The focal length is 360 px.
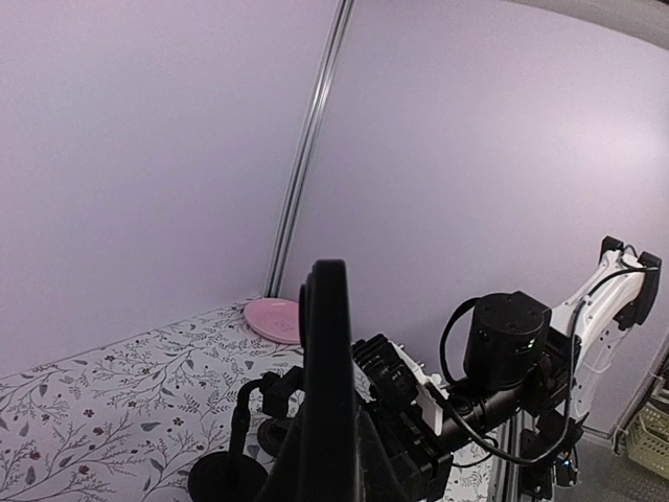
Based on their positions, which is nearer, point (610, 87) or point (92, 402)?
point (92, 402)

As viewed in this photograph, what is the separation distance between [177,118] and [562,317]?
2.130 feet

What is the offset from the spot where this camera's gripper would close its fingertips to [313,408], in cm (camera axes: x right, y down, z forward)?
(-0.3, -2.6, -4.1)

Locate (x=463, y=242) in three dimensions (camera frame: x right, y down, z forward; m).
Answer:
(0.295, -0.009, 0.759)

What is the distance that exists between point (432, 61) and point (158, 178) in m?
0.65

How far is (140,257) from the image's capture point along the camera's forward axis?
598 mm

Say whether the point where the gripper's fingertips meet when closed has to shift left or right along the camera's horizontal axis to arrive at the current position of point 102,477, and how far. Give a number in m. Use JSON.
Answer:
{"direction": "left", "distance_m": 0.288}

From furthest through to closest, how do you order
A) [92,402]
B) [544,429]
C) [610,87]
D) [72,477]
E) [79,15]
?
[610,87] > [544,429] > [92,402] > [79,15] > [72,477]

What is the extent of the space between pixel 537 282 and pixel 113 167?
847 mm

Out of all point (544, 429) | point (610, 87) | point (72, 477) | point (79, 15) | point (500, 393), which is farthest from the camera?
point (610, 87)

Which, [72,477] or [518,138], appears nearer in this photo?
[72,477]

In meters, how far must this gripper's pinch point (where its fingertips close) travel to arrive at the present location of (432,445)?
0.16

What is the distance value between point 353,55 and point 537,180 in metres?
0.55

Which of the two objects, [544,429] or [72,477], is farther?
[544,429]

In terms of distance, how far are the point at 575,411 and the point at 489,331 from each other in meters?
0.41

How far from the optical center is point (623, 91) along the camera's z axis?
0.54 metres

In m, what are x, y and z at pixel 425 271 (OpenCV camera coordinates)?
(0.220, 0.059, 0.807)

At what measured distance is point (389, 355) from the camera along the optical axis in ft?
0.66

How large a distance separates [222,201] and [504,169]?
615mm

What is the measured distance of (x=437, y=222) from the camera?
0.78 metres

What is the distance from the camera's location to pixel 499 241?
0.72m

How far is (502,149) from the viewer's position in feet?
2.28

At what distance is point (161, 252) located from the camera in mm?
640

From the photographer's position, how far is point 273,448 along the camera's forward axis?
468 mm

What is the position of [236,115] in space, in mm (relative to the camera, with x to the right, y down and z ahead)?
(-195, -270, 689)

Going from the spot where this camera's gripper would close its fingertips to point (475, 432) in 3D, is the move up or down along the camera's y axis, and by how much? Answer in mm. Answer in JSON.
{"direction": "down", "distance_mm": 96}

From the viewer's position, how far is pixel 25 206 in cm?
37.5
